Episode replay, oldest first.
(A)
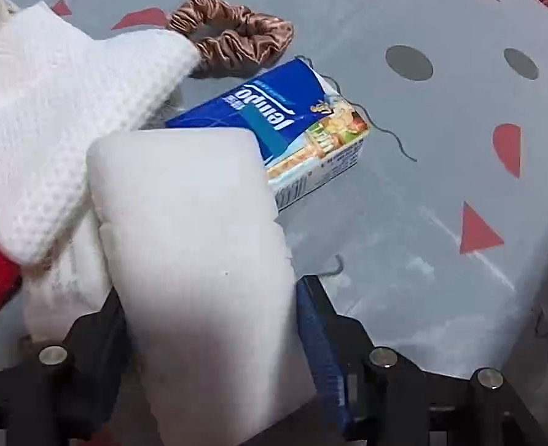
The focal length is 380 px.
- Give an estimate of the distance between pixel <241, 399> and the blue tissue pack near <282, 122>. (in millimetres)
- approximately 105mm
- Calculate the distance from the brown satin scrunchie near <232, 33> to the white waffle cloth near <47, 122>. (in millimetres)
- approximately 104mm
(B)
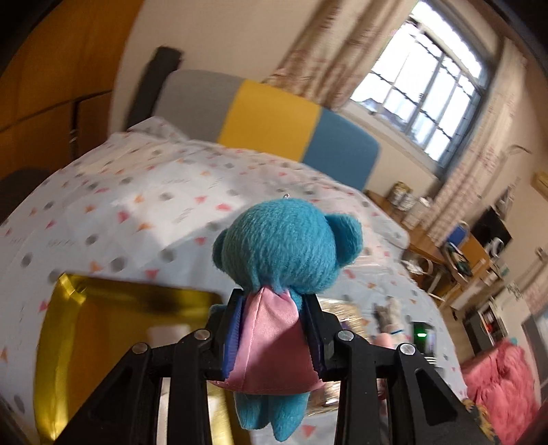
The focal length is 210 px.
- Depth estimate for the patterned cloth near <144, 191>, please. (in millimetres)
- approximately 446mm
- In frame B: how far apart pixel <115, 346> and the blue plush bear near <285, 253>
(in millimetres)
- approximately 297mm
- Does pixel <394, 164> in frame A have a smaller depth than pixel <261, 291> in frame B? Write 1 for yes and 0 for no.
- 0
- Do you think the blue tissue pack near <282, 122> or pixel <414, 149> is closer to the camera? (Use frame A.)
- the blue tissue pack near <282, 122>
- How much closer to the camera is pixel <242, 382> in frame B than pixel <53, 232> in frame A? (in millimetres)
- 35mm
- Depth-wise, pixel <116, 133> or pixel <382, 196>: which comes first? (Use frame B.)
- pixel <116, 133>
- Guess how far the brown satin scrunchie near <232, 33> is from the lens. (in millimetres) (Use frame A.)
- approximately 175mm
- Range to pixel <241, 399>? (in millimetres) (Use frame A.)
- approximately 105mm
